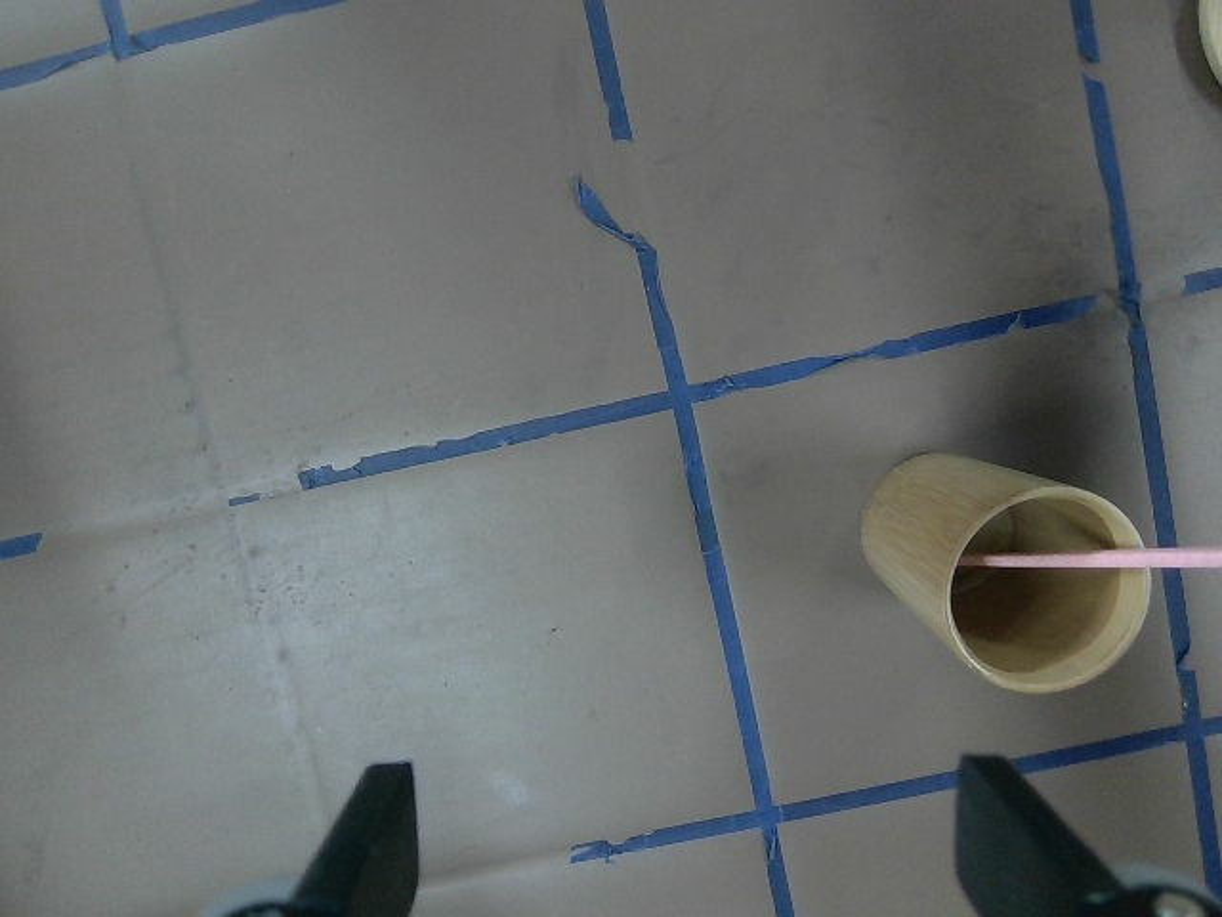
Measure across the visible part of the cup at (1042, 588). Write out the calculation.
Real span: about 14.0 cm
Endpoints: (861, 536), (1143, 617)
Span in the image = sqrt((1143 - 861)^2 + (617 - 536)^2) = 293 px
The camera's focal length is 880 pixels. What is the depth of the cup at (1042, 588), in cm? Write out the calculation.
Depth = focal length * real span / span in the image = 880 * 14.0 / 293 = 42.0 cm
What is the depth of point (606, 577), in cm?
47.8
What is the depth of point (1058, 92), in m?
0.444
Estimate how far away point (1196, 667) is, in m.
0.479
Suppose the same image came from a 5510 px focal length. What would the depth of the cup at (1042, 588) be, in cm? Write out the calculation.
Depth = focal length * real span / span in the image = 5510 * 14.0 / 293 = 263.3 cm
